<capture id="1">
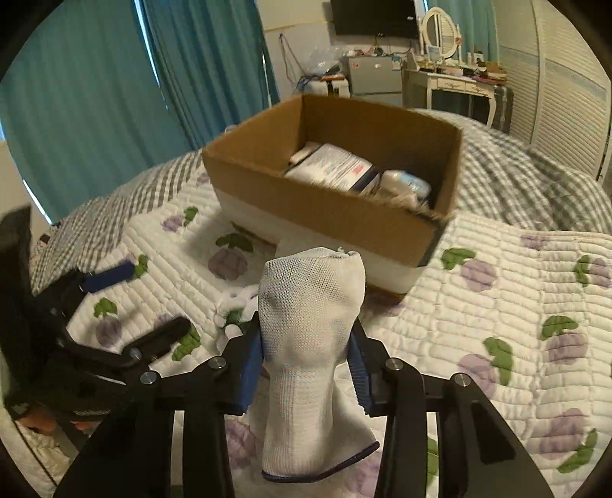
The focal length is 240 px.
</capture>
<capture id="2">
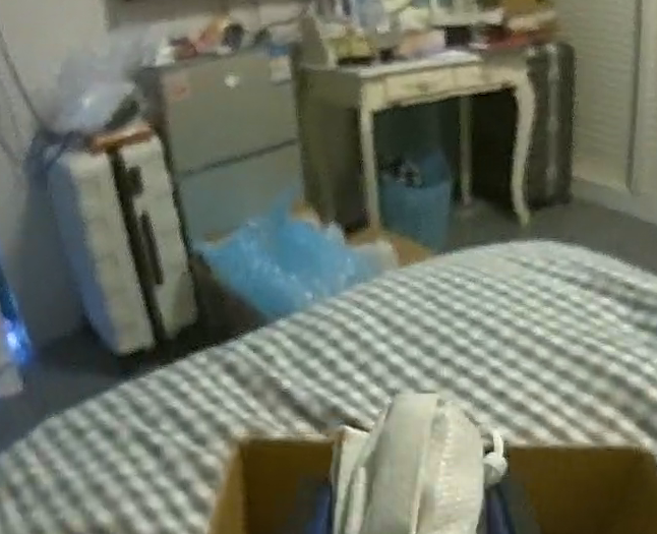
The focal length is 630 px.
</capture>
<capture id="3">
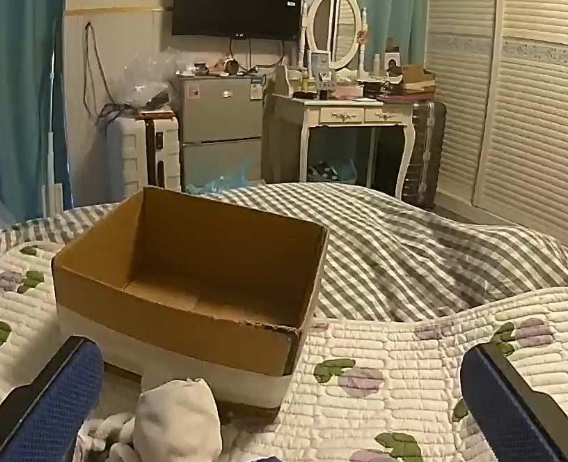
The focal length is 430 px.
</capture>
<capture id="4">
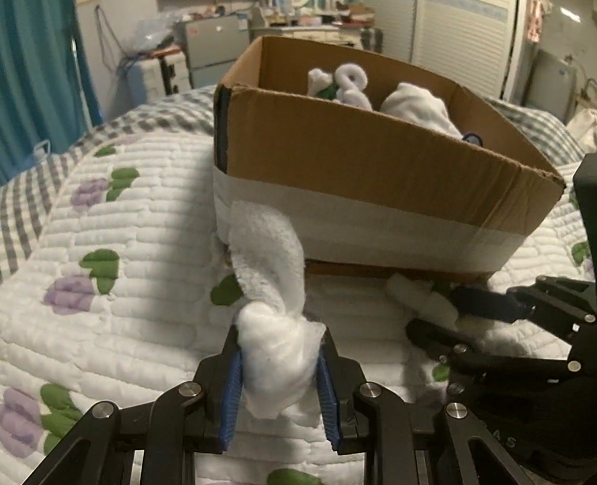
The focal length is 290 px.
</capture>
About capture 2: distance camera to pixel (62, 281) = 194.0 cm
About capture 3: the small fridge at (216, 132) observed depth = 192.7 cm
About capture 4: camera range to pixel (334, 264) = 17.2 cm
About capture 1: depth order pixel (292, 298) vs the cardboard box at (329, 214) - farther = the cardboard box at (329, 214)
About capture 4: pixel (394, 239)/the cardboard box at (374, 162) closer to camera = the cardboard box at (374, 162)
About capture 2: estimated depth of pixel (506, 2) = 214.0 cm
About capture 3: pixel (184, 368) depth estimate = 33.5 cm
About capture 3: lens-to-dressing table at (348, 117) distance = 216.3 cm
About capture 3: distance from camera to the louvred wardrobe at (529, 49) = 195.1 cm
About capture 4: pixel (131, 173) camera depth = 22.8 cm
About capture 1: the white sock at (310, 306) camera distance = 9.5 cm
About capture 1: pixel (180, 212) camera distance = 32.9 cm
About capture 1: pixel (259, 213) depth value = 20.6 cm
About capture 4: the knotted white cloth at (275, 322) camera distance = 9.9 cm
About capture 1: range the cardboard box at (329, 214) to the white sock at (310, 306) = 8.3 cm
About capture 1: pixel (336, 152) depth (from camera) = 25.3 cm
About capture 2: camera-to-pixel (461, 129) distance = 248.7 cm
